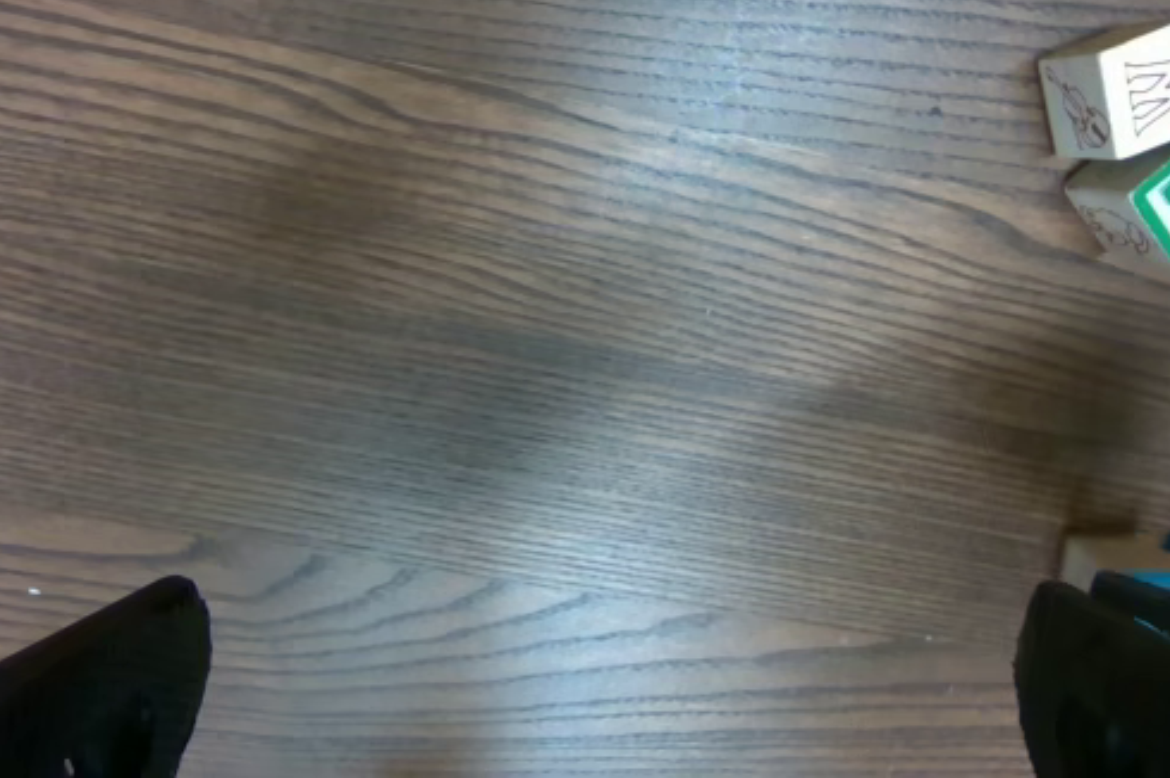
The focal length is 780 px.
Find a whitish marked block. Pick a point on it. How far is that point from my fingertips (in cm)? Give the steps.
Where the fingertips would meet: pixel (593, 624), depth ≈ 9.5 cm
Whitish marked block: pixel (1128, 84), depth ≈ 20.6 cm
Ahead = object depth − fingertip depth = 20.6 − 9.5 = 11.1 cm
Right of the fingertips ≈ 14.3 cm
Down from the fingertips ≈ -10.5 cm
Total distance = √(ahead² + right² + down²) = √(11.1² + 14.3² + (-10.5)²) = 20.9 cm
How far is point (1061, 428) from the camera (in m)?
0.269
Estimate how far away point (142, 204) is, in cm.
22.8
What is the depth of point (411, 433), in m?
0.254
